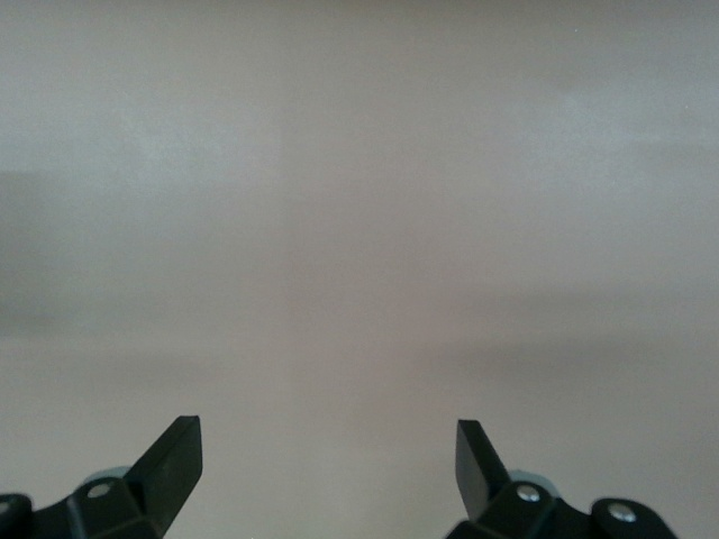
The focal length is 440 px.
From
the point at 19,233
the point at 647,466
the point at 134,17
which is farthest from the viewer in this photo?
the point at 647,466

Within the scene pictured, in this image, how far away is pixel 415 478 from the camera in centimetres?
61.4

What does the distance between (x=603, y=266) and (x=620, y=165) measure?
0.433ft

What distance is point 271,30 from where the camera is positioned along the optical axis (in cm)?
53.2

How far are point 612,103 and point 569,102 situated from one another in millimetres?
56

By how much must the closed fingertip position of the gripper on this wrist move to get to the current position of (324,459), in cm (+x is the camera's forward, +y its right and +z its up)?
(44.6, -4.3, -20.6)

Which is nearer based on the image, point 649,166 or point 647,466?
point 649,166

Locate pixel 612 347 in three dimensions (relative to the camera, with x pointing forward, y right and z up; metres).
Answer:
(0.588, 0.341, -0.104)

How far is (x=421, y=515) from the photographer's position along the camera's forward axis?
622 mm

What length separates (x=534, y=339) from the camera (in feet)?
1.924

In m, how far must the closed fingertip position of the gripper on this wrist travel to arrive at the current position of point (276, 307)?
0.428

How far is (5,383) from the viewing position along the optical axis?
0.592 m

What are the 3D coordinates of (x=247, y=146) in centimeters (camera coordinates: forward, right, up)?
(55.1, -14.6, 15.8)

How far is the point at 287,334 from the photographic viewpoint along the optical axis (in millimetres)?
585

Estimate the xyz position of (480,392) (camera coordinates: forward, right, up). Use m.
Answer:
(0.596, 0.162, -0.167)

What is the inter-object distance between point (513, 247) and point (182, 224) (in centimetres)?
43.4

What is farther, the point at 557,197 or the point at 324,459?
the point at 324,459

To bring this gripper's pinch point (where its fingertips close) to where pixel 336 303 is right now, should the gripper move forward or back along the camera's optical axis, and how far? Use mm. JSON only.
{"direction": "forward", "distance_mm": 415}

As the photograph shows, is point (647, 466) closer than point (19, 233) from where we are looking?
No

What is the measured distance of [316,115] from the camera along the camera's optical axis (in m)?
0.545

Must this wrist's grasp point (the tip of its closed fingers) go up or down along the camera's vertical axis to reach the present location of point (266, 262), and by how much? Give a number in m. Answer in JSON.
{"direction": "up", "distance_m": 0.072}

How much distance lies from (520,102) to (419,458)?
1.625ft

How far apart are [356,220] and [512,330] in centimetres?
25.6

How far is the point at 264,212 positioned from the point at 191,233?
0.327 ft

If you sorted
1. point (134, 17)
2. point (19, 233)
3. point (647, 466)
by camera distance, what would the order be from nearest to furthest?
1. point (134, 17)
2. point (19, 233)
3. point (647, 466)

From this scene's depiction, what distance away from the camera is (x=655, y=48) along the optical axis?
1.756ft

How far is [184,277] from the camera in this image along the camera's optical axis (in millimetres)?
574
